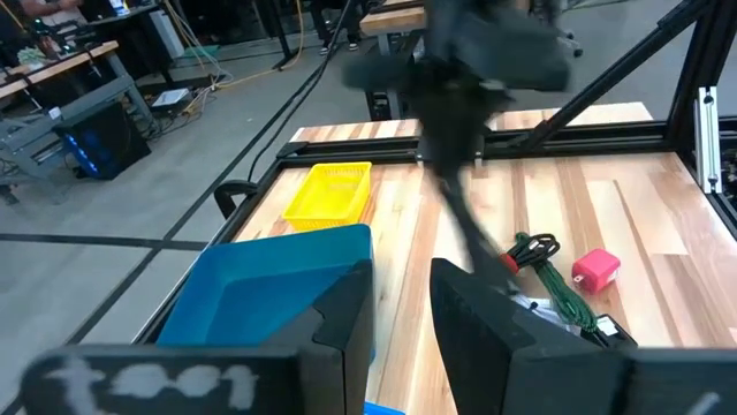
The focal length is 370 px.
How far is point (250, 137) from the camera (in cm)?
330.4
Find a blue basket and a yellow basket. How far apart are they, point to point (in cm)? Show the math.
Blue basket: pixel (257, 280), depth ≈ 57.1 cm
Yellow basket: pixel (328, 202), depth ≈ 69.3 cm
Difference in the image plane ≈ 15.6 cm
Depth difference = 69.3 - 57.1 = 12.2 cm
Total distance = sqrt(difference in the image plane^2 + depth difference^2) = sqrt(15.6^2 + 12.2^2) = 19.8 cm
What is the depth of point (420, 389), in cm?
39.4
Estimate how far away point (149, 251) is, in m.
2.222
